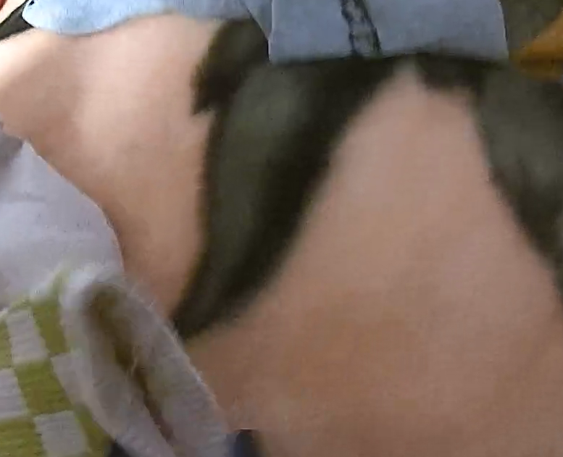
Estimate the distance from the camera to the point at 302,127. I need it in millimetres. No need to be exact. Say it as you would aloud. One hundred fifty-five millimetres
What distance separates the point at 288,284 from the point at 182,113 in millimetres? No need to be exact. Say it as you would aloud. Eighty millimetres
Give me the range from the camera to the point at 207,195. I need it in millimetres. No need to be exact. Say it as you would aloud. One hundred fifty-three millimetres
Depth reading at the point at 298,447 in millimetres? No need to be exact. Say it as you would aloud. One hundred seventeen millimetres
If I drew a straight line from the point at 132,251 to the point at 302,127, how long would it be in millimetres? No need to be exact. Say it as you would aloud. Seventy-four millimetres
